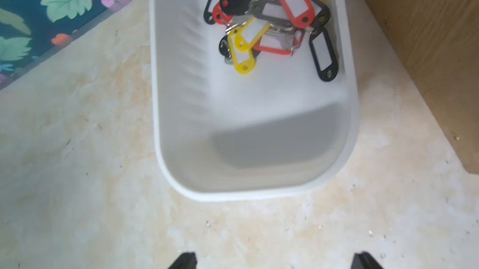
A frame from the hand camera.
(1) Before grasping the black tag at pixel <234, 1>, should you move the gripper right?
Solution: No.
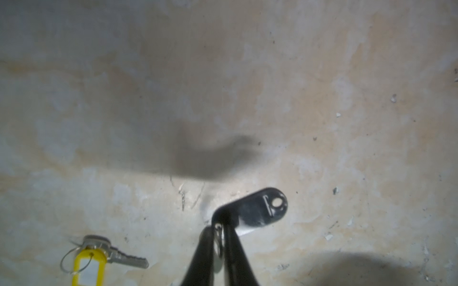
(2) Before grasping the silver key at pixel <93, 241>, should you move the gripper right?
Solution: No.
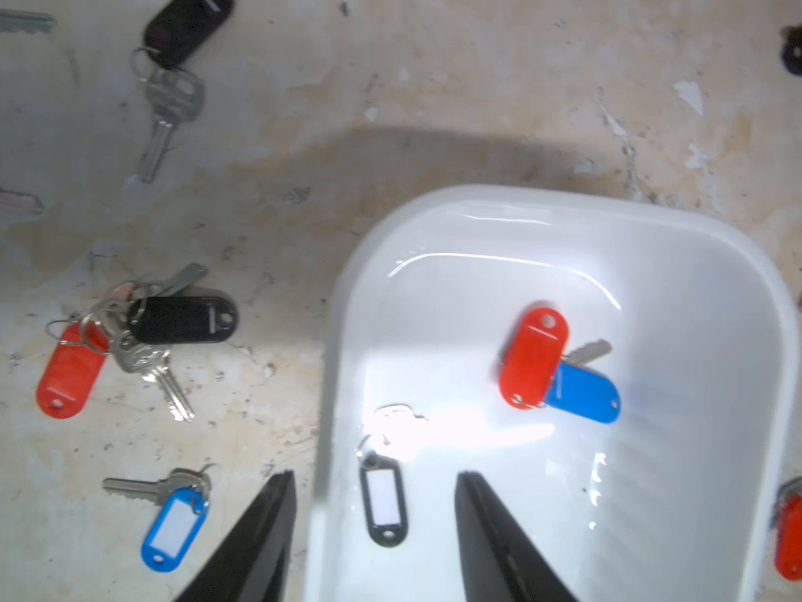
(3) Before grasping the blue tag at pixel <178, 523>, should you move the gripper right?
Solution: No.
